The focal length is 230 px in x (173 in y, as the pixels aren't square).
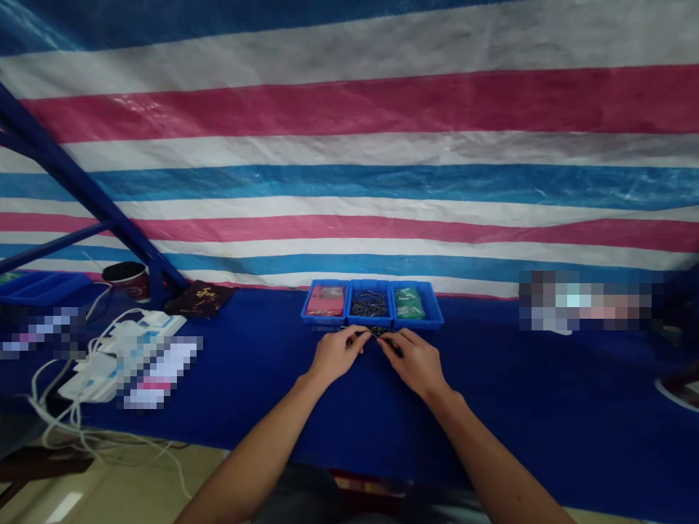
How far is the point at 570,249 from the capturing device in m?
0.494

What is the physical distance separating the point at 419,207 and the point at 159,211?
533 mm

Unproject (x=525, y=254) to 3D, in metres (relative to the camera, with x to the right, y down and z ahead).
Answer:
(0.375, -0.020, 0.516)

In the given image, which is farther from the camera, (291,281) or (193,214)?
(291,281)

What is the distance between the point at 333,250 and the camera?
21.43 inches

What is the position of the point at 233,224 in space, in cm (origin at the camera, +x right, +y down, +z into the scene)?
(-25.6, -11.0, 48.4)

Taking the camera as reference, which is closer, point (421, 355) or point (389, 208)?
point (421, 355)

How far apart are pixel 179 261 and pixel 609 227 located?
0.937m

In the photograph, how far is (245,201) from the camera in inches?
17.89

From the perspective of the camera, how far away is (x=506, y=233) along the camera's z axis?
0.466 meters

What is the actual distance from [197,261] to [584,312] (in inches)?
33.61

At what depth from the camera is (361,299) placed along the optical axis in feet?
1.876

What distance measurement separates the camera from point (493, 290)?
0.569 meters

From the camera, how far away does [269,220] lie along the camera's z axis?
1.599 feet

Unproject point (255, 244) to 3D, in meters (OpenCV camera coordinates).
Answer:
(-0.226, -0.055, 0.531)

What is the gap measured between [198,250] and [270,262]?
0.177 metres

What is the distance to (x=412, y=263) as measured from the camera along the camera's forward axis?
1.836ft

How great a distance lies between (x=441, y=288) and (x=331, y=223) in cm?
34.5

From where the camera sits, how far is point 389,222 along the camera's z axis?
0.481 m

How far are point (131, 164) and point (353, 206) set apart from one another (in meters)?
0.421

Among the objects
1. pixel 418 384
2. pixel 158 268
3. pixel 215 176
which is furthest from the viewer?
pixel 158 268

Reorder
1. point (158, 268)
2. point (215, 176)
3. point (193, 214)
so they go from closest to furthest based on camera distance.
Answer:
point (215, 176)
point (193, 214)
point (158, 268)

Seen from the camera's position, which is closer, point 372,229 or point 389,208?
point 389,208
